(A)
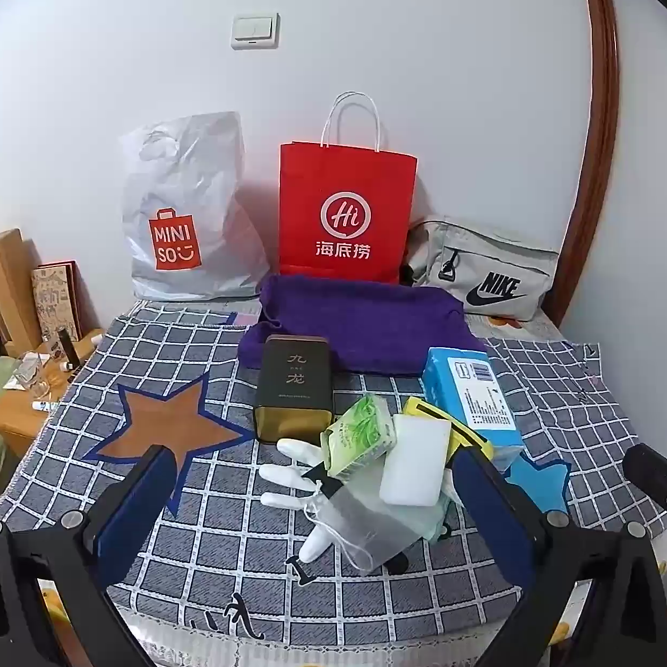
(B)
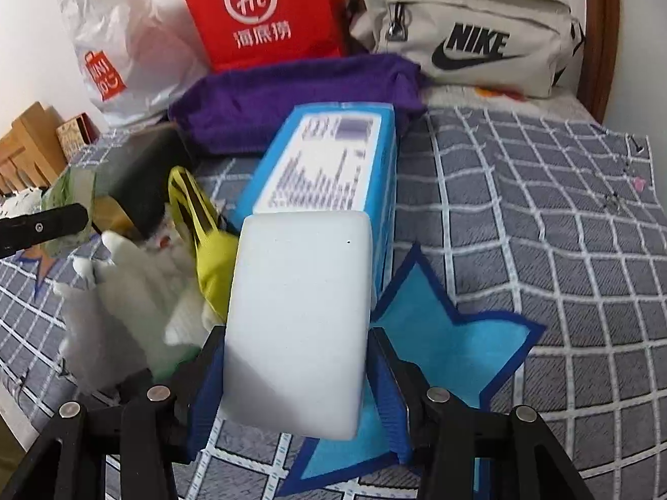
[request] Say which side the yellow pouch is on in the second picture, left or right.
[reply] left
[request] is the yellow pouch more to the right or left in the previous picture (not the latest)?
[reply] right
